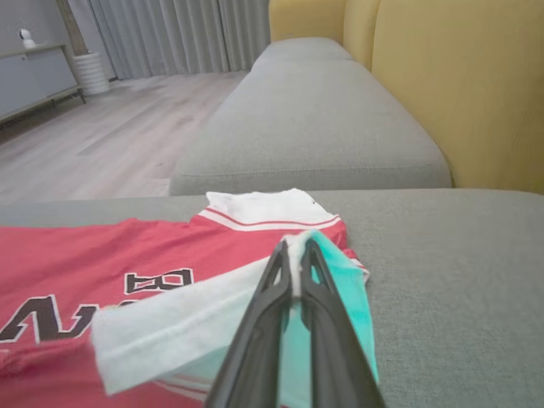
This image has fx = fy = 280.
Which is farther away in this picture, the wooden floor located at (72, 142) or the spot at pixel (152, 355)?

the wooden floor located at (72, 142)

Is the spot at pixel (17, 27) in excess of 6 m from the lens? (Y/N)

N

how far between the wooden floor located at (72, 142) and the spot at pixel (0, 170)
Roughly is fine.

0.4 m

